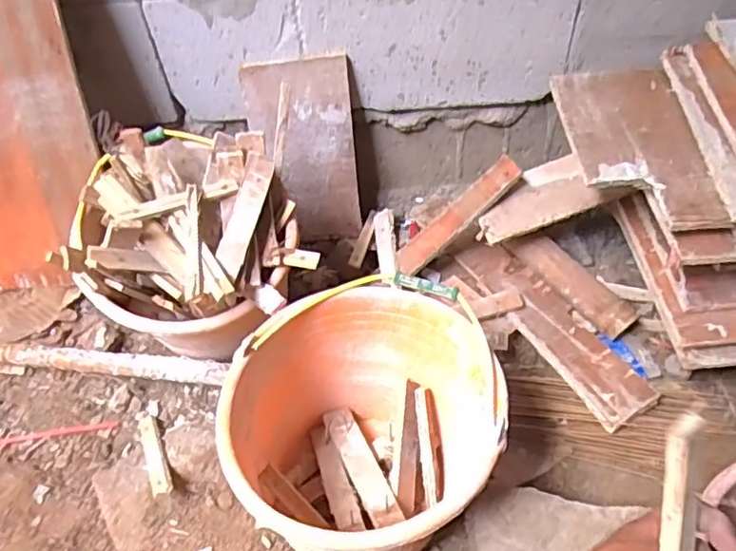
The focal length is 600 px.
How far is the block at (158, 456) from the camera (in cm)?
80.0
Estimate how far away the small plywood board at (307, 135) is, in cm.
97.6
